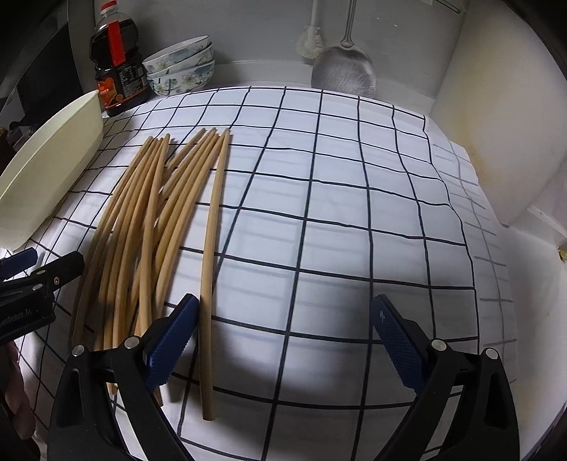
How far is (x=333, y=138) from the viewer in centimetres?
21.0

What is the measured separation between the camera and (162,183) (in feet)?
0.53

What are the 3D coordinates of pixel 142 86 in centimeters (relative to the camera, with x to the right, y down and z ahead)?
(-27.3, -29.8, 27.0)

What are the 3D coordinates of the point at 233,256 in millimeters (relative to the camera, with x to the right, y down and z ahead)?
(-32, 9, 135)

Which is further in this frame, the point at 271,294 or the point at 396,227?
the point at 396,227

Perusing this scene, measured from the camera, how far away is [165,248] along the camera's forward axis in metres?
0.13

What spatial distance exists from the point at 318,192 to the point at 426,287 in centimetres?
10.8

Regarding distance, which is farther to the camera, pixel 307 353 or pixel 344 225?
pixel 344 225

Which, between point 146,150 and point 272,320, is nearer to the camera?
point 272,320

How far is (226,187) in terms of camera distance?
167mm

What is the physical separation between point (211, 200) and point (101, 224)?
0.10m

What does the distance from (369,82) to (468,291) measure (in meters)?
0.29

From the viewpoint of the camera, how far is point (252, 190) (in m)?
0.17

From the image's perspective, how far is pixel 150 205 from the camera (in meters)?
0.14

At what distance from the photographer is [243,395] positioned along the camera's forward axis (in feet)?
0.30

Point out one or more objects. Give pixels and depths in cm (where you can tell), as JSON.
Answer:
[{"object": "dark sauce bottle", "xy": [118, 67]}, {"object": "metal spatula", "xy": [341, 67], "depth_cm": 21.9}, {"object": "cream wall", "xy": [496, 124]}]

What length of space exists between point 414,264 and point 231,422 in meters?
0.15

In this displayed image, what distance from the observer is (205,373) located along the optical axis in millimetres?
92
